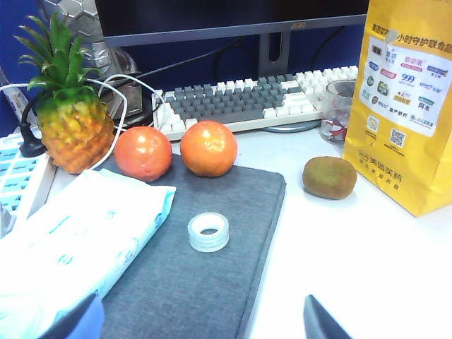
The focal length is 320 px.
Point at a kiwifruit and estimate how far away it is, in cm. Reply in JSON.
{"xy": [330, 177], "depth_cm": 42.7}
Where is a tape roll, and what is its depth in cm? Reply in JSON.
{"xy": [208, 232], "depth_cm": 37.5}
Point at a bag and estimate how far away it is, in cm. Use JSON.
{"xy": [409, 106], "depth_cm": 37.3}
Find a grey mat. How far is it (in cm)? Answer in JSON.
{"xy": [191, 283], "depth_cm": 32.6}
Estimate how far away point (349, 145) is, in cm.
49.6
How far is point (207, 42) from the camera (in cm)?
66.7
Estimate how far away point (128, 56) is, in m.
0.564
